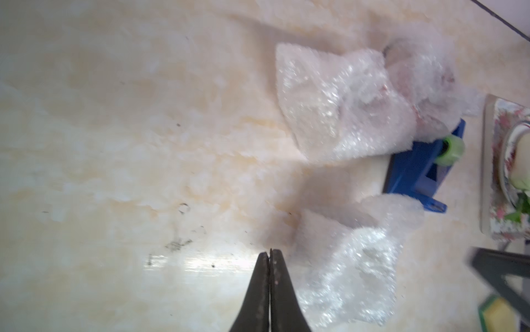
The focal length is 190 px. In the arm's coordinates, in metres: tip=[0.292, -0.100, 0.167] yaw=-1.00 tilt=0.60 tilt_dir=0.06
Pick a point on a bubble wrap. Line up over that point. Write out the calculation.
Bubble wrap: at (348, 116)
Where the gripper would land: (229, 209)
Offset right in the image: about 0.115 m
Offset up in the image: about 0.099 m
Image right, in the arm's axes = (cos(yaw), sin(yaw)) = (cos(-1.00), sin(-1.00)) = (0.540, -0.841)
Image up, in the arm's axes = (-sin(yaw), cos(yaw)) = (0.841, 0.540)
Move = offset right * image right + offset up * image up = 0.115 * (0.540, -0.841) + 0.099 * (0.841, 0.540) = (0.145, -0.043) m
Target = tip + move = (0.292, -0.100) + (0.145, -0.043) = (0.437, -0.143) m
Distance to move = sqrt(0.145^2 + (-0.043)^2) = 0.151 m
Already lined up (within 0.02 m)? 0.151 >= 0.02, so no
